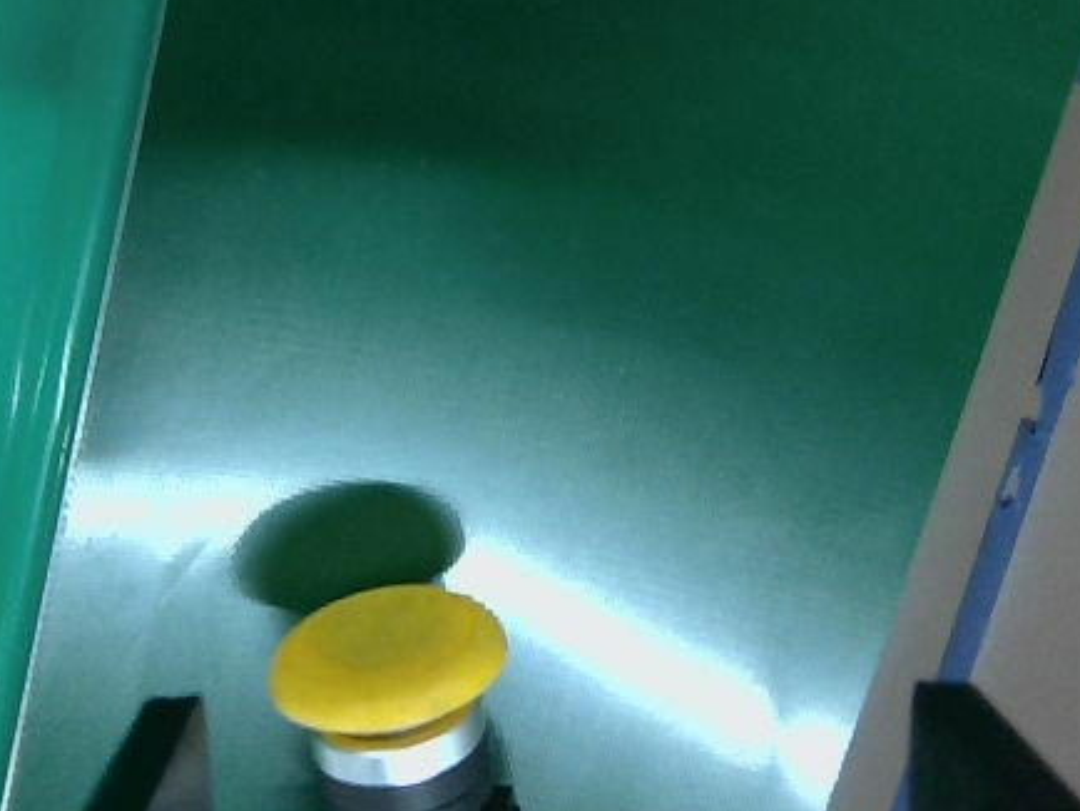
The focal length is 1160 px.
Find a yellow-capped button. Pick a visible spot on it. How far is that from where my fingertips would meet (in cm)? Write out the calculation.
Where the fingertips would meet: at (551, 718), depth ≈ 16.0 cm
Yellow-capped button: at (386, 660), depth ≈ 18.6 cm
Forward = object depth − fingertip depth = 18.6 − 16.0 = 2.6 cm
Right of the fingertips ≈ -2.5 cm
Down from the fingertips ≈ 0.0 cm
Total distance = √(forward² + right² + down²) = √(2.6² + (-2.5)² + 0.0²) = 3.6 cm
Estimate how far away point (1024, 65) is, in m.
0.19
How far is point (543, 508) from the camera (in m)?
0.20
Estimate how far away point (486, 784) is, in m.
0.20
